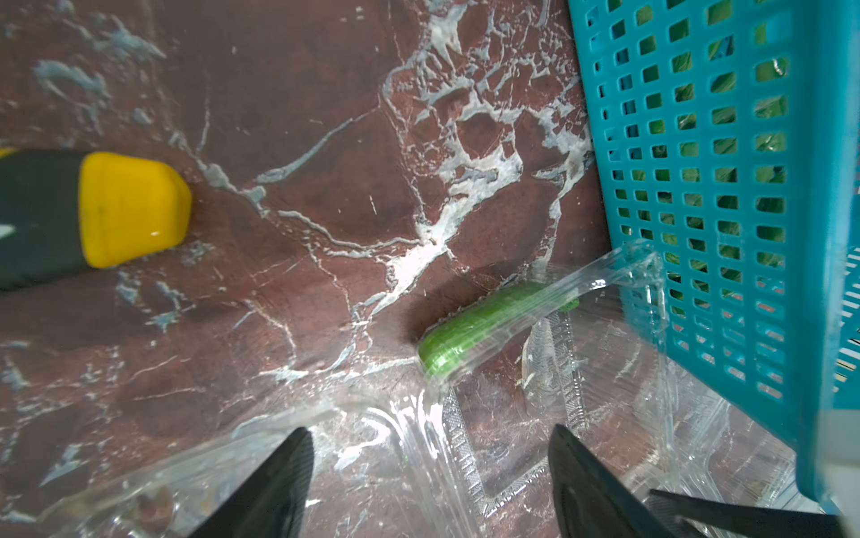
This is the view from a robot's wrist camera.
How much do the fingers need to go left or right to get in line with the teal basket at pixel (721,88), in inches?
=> right 4.5 in
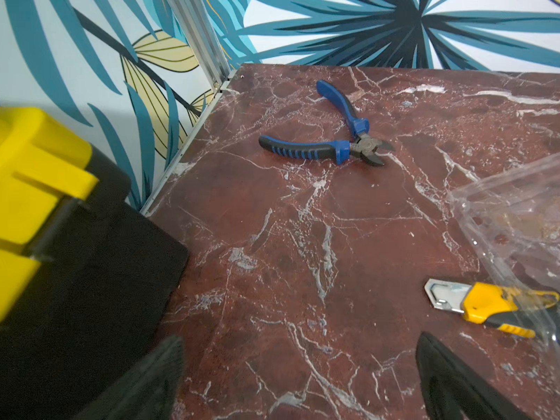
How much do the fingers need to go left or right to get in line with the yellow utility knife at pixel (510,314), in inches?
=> right 5.7 in
